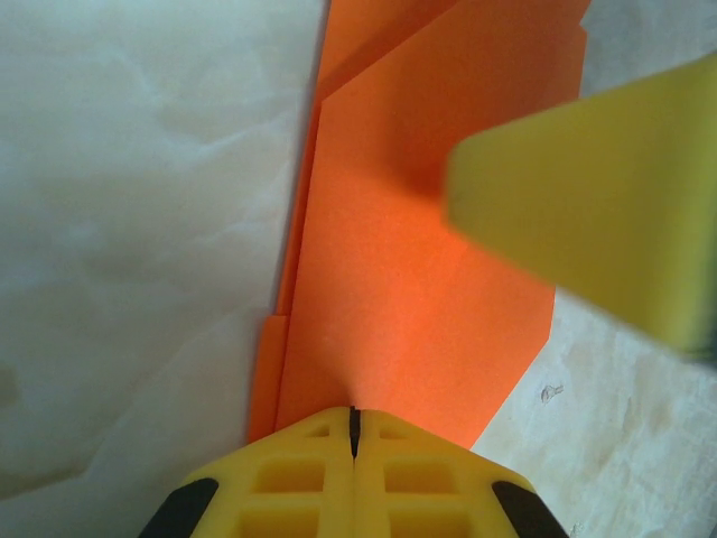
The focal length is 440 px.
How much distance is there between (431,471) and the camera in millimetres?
72

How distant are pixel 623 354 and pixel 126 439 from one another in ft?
0.62

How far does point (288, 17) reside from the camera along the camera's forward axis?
7.8 cm

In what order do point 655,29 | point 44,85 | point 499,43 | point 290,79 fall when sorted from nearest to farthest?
point 44,85, point 290,79, point 499,43, point 655,29

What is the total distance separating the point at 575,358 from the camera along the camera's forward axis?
158 mm

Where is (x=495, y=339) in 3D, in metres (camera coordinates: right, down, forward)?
(0.041, 0.019, 0.125)

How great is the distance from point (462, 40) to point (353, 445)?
0.09m

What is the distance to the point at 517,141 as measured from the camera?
0.06 meters

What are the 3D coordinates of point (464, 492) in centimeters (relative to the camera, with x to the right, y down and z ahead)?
(1.6, 3.1, 6.1)

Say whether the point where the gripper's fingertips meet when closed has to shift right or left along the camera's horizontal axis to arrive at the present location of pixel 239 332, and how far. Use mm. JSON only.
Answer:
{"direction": "left", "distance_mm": 21}

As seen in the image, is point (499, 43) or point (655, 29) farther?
point (655, 29)

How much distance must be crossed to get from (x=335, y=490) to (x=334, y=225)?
0.05 meters

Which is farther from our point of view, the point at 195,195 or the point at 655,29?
the point at 655,29

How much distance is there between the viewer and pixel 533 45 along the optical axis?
0.395 ft

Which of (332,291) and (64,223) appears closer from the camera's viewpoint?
(64,223)

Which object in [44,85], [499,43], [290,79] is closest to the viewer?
[44,85]

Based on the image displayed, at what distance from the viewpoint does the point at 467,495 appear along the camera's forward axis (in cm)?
6.0

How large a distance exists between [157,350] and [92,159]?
0.100 feet

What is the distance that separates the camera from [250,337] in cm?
8.1

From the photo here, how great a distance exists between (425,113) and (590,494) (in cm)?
17.3

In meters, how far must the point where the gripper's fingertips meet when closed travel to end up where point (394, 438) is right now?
0.02

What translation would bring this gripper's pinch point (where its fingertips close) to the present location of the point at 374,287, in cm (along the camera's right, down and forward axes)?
(0.4, -3.1, 0.1)

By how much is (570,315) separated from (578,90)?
0.243 feet

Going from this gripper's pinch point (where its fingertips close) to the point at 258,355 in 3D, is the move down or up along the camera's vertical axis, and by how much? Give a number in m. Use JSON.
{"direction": "up", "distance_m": 0.019}

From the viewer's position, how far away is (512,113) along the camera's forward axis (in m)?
0.12

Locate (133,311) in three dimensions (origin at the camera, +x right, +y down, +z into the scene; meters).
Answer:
(-0.034, 0.006, 0.068)

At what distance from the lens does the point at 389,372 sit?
0.327 feet
